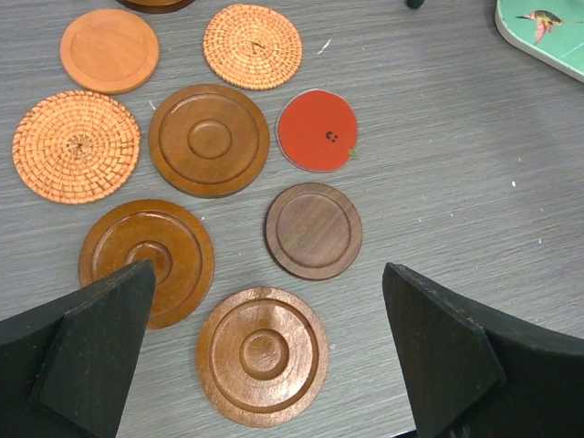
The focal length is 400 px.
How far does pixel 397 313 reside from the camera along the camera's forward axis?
0.439ft

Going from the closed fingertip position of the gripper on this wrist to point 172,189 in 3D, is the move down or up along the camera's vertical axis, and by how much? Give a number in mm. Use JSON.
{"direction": "up", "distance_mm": 45}

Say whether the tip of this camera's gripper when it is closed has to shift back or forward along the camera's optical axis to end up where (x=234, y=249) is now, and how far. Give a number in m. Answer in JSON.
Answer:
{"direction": "forward", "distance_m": 0.196}

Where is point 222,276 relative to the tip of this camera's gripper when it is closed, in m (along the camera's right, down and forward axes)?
(-0.050, 0.031, 0.189)

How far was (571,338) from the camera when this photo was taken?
7.9 cm

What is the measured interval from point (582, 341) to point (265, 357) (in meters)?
0.274

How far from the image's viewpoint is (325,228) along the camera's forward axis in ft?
1.176

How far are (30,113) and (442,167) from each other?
389mm

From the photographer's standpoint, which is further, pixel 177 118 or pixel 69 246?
pixel 177 118

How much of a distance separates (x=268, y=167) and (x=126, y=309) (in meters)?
0.262

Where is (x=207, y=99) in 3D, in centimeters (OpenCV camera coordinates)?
(-7.9, -11.2, 36.5)

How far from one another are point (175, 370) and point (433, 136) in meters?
0.330

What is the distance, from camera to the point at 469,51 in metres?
0.442

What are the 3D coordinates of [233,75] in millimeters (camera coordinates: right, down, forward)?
(-57, -140, 380)

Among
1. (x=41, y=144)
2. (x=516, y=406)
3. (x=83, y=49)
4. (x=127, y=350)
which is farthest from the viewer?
(x=83, y=49)

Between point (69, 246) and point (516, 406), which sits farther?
point (69, 246)

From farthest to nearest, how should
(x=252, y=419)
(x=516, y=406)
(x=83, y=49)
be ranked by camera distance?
1. (x=83, y=49)
2. (x=252, y=419)
3. (x=516, y=406)

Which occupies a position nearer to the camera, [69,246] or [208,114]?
[69,246]

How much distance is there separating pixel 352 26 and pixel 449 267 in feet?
0.886

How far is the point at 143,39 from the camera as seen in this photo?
37.0 centimetres

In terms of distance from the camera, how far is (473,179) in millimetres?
404

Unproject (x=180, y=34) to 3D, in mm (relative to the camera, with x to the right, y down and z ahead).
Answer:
(-111, -184, 386)

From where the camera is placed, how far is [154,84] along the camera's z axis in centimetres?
36.8

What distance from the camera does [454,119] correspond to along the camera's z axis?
417 mm

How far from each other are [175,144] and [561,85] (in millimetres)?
429

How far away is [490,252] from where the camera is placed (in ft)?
1.273

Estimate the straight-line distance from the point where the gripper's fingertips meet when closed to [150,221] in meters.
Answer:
0.212
